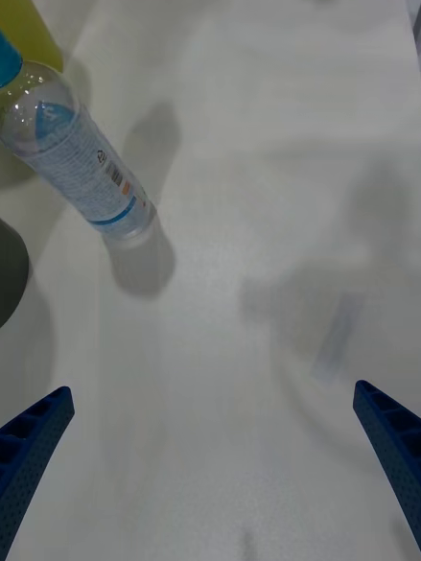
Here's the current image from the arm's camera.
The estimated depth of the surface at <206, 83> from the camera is 442 millimeters.
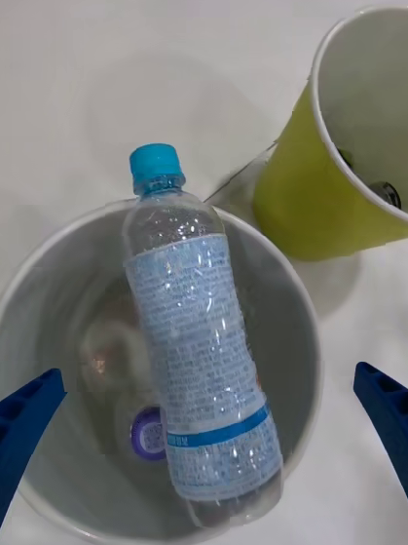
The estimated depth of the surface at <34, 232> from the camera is 457 millimeters.
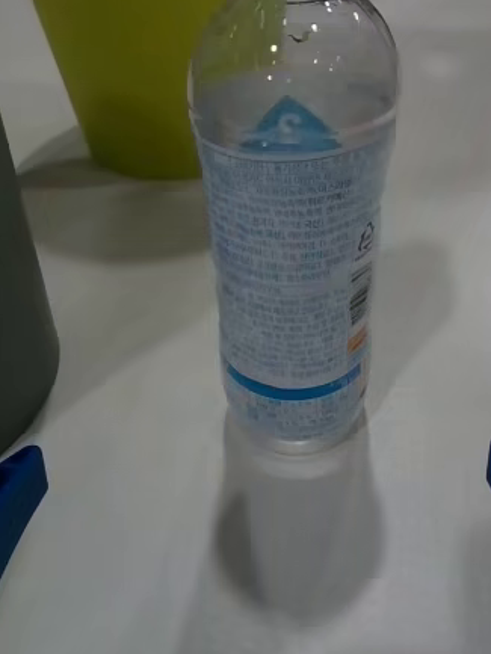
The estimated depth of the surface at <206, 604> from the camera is 222 millimeters.
